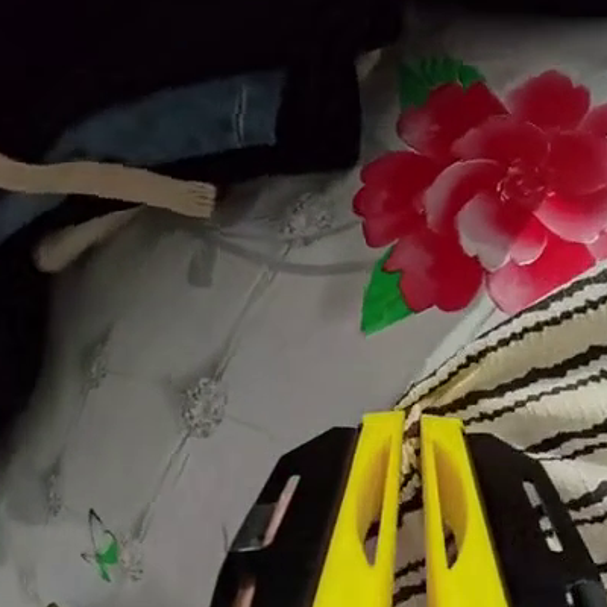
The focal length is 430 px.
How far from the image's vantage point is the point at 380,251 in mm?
212

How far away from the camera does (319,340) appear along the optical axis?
21.5cm

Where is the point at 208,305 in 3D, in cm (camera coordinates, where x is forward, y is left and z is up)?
(26.5, 5.8, 0.0)

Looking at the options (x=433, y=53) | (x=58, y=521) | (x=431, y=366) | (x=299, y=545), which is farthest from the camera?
(x=58, y=521)

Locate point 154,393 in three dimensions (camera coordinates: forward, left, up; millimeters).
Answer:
(273, 99, -54)

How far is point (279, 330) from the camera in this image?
23.0cm

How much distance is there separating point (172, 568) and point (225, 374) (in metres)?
0.126

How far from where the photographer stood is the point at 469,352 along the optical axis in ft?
0.541

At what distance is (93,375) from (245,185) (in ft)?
0.591

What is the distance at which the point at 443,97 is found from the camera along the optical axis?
0.727ft

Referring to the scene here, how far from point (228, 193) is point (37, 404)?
10.46 inches

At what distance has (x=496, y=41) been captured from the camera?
217 mm

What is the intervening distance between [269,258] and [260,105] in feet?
0.272

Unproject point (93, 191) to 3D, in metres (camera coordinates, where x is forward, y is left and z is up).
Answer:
(0.243, 0.124, 0.069)

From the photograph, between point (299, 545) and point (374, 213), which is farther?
point (374, 213)

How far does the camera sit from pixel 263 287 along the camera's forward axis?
24.5 centimetres

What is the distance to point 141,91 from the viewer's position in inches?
8.00

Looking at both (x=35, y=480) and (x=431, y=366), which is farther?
(x=35, y=480)

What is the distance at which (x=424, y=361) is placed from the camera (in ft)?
0.598

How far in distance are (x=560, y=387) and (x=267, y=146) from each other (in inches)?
7.27

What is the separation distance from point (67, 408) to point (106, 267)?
0.117 m

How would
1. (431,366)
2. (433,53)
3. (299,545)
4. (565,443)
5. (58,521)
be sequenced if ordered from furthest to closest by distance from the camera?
1. (58,521)
2. (433,53)
3. (431,366)
4. (565,443)
5. (299,545)

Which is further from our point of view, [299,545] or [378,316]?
[378,316]
